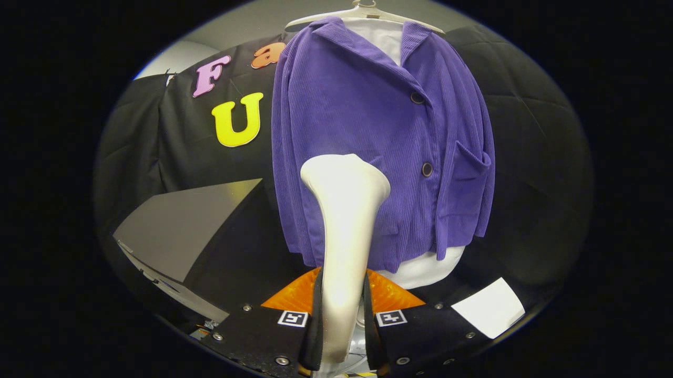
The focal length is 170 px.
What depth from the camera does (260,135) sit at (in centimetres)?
75.2

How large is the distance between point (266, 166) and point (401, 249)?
0.767 m

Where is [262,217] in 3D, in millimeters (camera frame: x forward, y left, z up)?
(331, 163, -51)

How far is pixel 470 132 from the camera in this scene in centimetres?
20.3

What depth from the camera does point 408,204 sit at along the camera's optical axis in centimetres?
25.3

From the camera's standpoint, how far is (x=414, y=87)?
0.591ft

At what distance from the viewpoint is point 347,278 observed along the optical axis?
4.28 inches

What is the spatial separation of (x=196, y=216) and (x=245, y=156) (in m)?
0.664

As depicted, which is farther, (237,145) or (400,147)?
(237,145)

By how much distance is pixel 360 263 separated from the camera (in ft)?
0.385

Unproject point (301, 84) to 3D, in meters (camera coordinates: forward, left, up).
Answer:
(0.199, 0.059, 0.189)

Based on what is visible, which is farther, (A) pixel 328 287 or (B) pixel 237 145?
(B) pixel 237 145

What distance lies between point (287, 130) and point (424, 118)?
208 mm

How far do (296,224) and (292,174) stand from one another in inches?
4.26

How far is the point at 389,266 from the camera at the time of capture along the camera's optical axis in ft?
0.966

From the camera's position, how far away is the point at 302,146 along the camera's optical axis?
242mm

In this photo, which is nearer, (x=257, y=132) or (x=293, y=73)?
(x=293, y=73)

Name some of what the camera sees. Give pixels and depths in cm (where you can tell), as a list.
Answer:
- grey slanted board [184,226]
- white sheet [489,307]
- purple corduroy jacket [368,131]: 23.4 cm
- white shirt [386,34]
- cream garment steamer [344,209]: 12.8 cm
- patch pocket [467,168]: 22.2 cm
